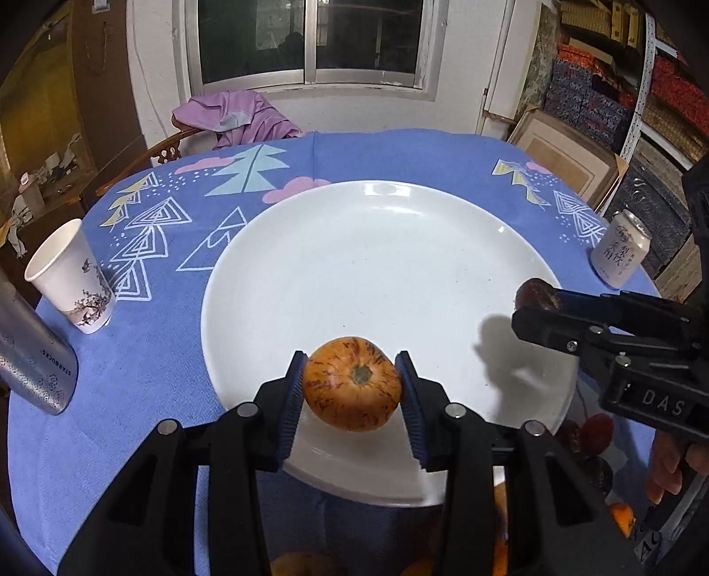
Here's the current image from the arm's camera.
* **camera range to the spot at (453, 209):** 239 millimeters
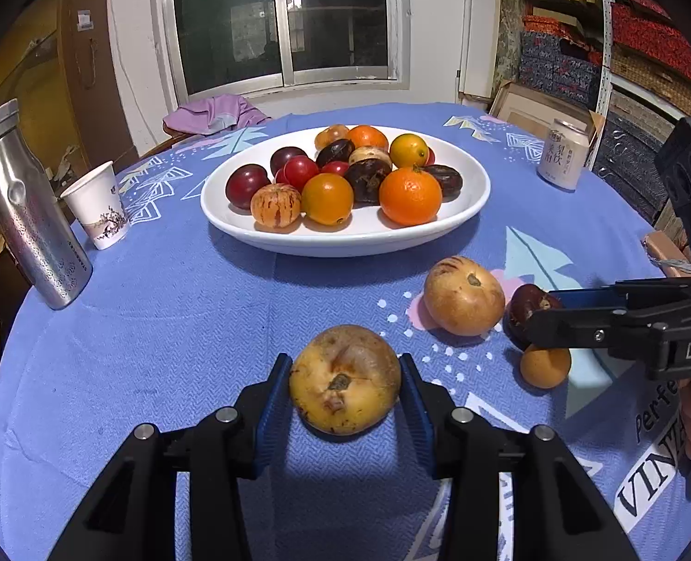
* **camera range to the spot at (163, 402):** 122 millimeters
